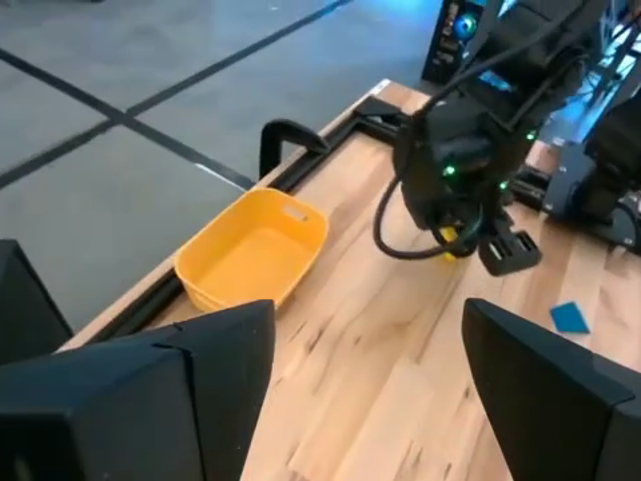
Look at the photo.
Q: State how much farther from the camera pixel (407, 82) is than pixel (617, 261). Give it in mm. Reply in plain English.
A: I'd say 2063 mm.
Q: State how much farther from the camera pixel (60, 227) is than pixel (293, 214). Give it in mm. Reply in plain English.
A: I'd say 1083 mm.
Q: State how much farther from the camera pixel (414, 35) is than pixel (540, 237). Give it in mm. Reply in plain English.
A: I'd say 2524 mm.
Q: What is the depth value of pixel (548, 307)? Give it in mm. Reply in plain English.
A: 501 mm or so.
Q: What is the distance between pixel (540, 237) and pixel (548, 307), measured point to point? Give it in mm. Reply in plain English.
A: Around 120 mm.
